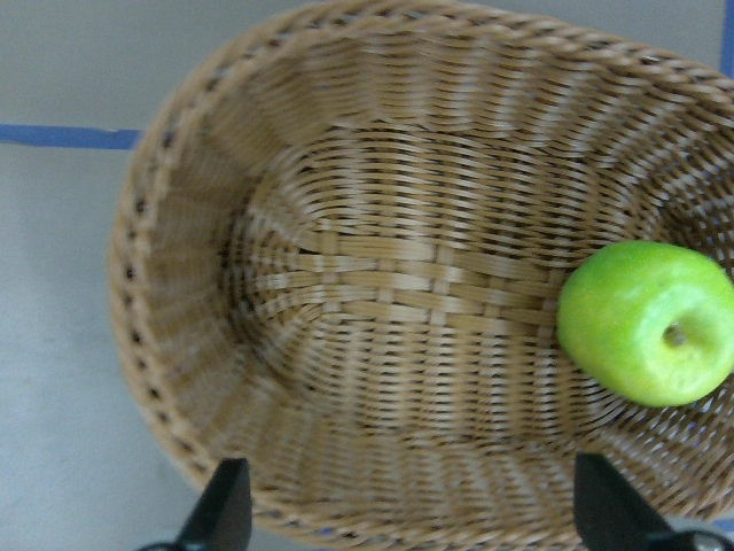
depth reading for the basket floor located at [344, 287]: 0.281 m.
distance from camera to the green apple located at [648, 321]: 0.244 m.
pixel [372, 214] camera depth: 0.279 m.
pixel [217, 529] depth value: 0.115 m.
pixel [190, 269] depth estimate: 0.244 m.
